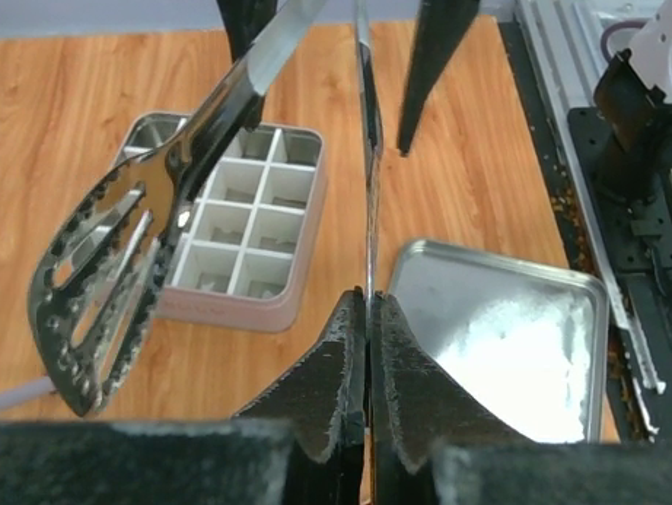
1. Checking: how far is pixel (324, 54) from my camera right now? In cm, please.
In this image, the depth of pixel (324, 54) is roughly 72.0 cm.
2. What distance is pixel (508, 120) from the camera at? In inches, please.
The distance from the camera to pixel (508, 120) is 25.9 in.
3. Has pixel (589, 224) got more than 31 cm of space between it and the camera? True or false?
True
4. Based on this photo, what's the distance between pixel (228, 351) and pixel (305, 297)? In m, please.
As the crow flies, pixel (228, 351) to pixel (305, 297) is 0.080 m.
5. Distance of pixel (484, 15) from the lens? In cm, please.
The camera is separated from pixel (484, 15) by 75.4 cm.
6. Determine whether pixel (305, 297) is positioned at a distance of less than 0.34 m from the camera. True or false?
False
